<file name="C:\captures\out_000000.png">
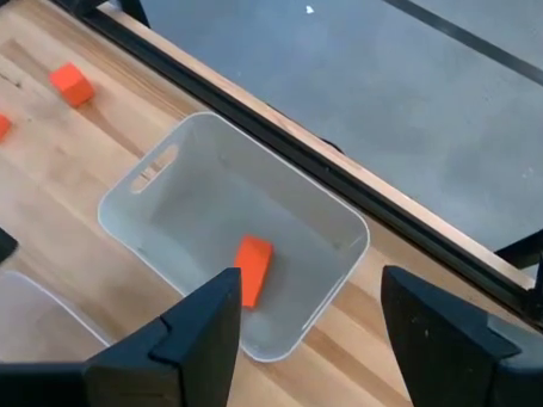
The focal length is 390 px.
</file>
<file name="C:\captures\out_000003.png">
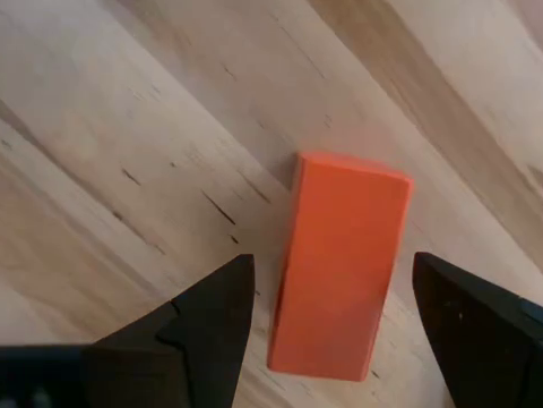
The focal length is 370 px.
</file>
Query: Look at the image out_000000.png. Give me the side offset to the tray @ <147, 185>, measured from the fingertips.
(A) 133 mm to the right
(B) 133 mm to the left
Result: B
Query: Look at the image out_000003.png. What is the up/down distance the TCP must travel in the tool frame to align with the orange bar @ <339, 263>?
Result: 9 mm up
